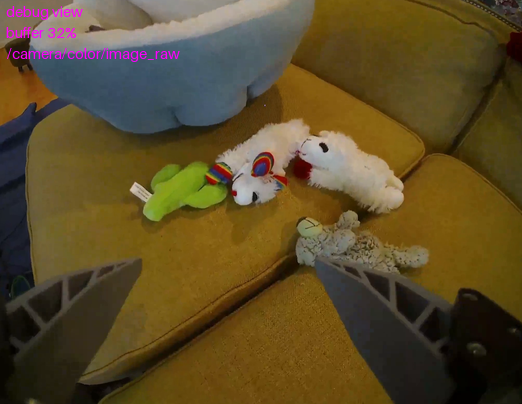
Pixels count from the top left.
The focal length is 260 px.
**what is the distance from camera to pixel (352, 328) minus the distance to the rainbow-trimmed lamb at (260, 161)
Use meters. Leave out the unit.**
-0.186

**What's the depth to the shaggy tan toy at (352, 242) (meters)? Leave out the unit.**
0.267

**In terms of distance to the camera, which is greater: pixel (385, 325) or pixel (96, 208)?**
pixel (96, 208)

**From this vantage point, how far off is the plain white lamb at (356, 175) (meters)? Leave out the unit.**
0.344

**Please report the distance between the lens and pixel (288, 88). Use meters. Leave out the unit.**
0.520

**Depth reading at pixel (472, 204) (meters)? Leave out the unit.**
0.369

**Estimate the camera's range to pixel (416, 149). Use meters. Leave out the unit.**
0.460

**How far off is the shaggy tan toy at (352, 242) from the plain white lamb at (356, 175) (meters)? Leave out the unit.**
0.114

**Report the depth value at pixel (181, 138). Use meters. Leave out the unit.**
0.407

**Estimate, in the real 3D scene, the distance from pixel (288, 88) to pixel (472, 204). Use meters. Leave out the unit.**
0.392

